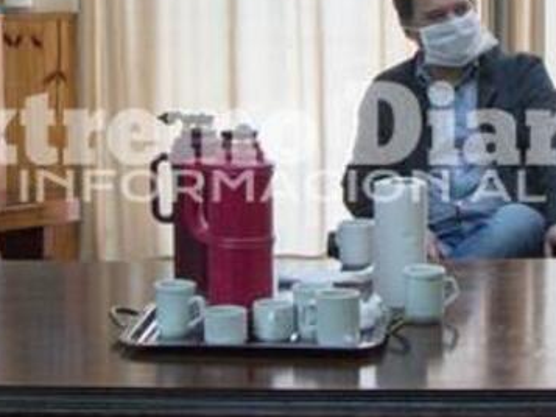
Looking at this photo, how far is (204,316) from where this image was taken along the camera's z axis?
235 cm

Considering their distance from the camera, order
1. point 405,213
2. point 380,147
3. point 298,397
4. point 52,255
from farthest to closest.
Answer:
1. point 52,255
2. point 380,147
3. point 405,213
4. point 298,397

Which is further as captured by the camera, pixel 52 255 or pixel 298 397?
pixel 52 255

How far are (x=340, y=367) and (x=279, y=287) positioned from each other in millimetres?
443

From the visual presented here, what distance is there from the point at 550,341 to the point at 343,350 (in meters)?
0.30

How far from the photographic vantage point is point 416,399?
83.5 inches

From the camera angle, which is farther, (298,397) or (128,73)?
(128,73)

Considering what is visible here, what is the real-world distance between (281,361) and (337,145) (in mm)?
3049

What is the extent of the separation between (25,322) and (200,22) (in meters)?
2.87

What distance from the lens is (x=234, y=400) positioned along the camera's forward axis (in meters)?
2.14

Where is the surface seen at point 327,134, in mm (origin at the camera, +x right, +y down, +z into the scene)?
(156, -231, 5299)

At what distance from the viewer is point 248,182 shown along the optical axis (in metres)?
2.43

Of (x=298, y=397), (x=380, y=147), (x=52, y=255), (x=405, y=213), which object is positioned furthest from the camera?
(x=52, y=255)

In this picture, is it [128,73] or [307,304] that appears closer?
[307,304]

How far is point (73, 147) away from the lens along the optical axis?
533 centimetres

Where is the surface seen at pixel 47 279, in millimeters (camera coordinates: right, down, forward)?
(-385, 118, 2840)

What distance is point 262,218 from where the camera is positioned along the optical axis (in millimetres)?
2430

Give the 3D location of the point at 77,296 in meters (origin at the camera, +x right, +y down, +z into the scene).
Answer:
(-0.32, 0.14, 2.70)

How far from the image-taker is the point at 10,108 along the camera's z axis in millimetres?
5225

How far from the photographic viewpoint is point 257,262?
96.0 inches

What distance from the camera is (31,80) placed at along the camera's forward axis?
5.27 metres

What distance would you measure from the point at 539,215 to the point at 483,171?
0.55ft

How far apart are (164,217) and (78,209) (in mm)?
2474
